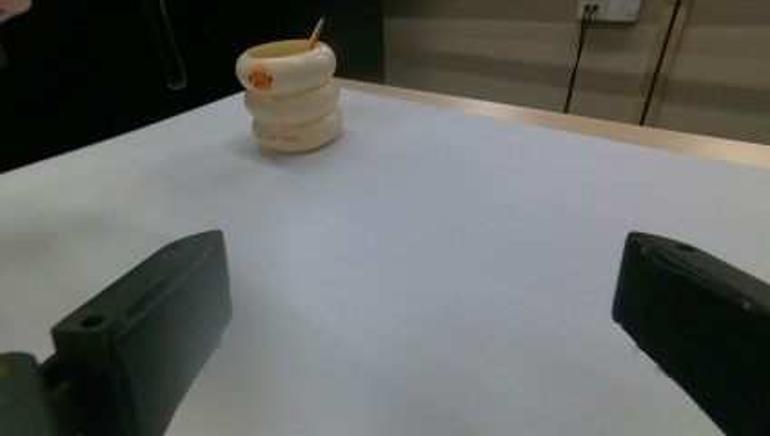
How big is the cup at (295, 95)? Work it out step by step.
Actual span: about 10.0 cm
Edges: (244, 102), (339, 90)
Span in pixels = sqrt((339 - 244)^2 + (102 - 90)^2) = 96 px
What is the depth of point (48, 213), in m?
0.368
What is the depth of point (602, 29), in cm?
126.4
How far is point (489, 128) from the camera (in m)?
0.439
